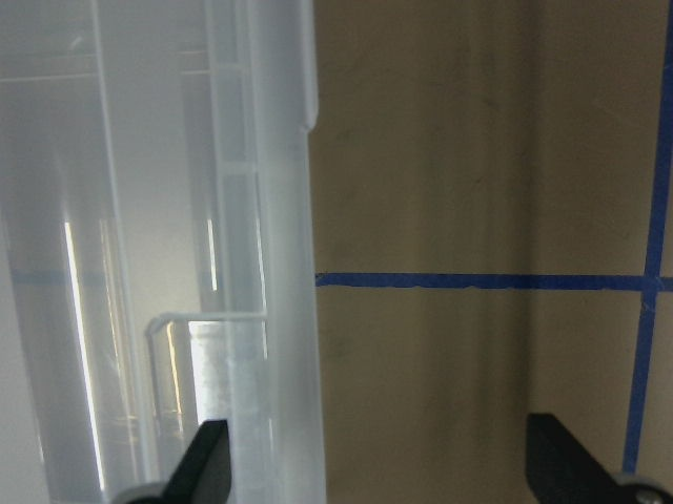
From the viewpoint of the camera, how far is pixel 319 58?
30.4 centimetres

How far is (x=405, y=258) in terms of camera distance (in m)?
0.322

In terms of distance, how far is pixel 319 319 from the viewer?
0.333 m

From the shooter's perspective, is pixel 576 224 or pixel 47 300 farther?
pixel 47 300

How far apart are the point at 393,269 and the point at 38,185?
0.245m

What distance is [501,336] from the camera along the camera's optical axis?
1.073 ft

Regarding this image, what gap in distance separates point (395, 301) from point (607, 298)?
13.7 cm

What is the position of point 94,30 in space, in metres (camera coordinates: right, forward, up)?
(-0.154, 0.307, 0.139)

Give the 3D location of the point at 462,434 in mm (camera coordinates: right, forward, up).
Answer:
(86, 341, -127)

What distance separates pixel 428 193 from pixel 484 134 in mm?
50

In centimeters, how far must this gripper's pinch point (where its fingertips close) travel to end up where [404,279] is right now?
17.2

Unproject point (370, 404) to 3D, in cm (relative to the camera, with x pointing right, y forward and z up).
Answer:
(2.2, 34.2, -10.7)

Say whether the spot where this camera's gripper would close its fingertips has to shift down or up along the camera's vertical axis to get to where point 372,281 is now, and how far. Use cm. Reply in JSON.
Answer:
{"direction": "up", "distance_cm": 3.8}

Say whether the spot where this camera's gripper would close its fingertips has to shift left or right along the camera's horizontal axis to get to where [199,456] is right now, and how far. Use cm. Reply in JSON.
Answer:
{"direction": "left", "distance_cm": 4.7}

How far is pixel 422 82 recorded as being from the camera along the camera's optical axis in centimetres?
30.2

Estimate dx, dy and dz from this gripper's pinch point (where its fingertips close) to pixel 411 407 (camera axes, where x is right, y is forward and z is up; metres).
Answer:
(0.039, 0.180, -0.051)

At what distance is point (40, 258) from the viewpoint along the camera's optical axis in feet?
1.103

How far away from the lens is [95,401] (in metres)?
0.350

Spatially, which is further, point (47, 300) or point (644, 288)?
point (47, 300)

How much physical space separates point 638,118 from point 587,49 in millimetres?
53

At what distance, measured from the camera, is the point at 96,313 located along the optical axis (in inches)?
13.36

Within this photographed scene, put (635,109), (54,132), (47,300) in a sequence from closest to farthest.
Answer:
(635,109) < (54,132) < (47,300)

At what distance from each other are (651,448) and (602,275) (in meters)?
0.130

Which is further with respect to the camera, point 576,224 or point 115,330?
point 115,330

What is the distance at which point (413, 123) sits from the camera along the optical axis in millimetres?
307

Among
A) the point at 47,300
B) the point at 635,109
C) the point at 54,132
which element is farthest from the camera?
the point at 47,300

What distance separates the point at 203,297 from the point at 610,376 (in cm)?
27.8
